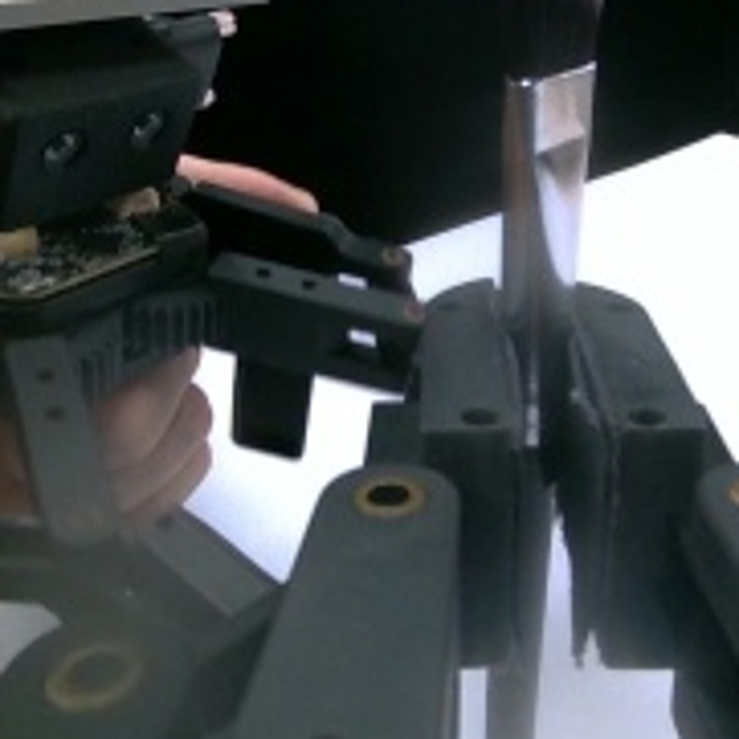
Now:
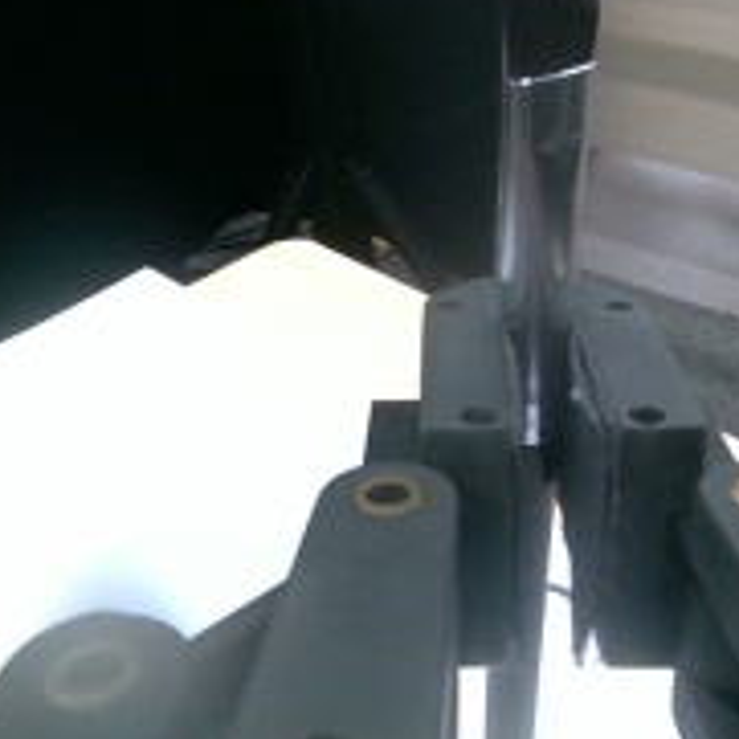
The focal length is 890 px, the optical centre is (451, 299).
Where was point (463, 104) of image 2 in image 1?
out of view
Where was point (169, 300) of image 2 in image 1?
out of view
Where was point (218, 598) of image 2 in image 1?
out of view
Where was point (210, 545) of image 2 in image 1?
out of view
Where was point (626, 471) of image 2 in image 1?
on the gripper
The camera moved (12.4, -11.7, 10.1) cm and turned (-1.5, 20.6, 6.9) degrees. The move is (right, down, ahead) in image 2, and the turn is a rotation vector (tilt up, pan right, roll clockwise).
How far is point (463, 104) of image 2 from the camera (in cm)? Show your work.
In image 1: out of view, so can't triangulate
Depth ~ 124.1 cm
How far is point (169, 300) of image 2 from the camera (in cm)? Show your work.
In image 1: out of view, so can't triangulate
Depth ~ 48.6 cm
